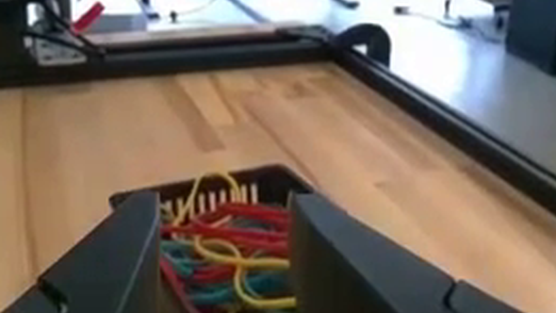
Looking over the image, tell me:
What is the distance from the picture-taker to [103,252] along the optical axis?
0.265ft

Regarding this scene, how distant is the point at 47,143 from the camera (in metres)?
0.571

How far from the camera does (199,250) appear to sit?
34.4 centimetres

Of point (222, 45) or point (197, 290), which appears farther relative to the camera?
point (222, 45)

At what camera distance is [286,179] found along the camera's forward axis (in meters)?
0.419

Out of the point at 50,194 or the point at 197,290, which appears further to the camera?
the point at 50,194

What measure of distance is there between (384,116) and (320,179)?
156 millimetres

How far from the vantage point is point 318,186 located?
20.74 inches

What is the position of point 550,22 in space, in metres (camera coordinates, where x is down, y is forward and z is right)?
(-0.636, 3.450, 1.260)

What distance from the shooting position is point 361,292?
82 mm

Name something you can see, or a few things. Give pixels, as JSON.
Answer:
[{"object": "rubber bands", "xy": [231, 267]}]

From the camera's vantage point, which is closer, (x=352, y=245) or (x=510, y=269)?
(x=352, y=245)

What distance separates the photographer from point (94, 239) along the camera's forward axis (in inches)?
3.34

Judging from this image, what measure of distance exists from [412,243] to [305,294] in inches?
14.65

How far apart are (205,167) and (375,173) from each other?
131 mm

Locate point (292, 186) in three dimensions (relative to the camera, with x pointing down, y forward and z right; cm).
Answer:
(1.7, 41.4, 0.7)

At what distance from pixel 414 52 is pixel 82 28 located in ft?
10.526

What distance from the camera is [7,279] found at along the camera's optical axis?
1.295ft
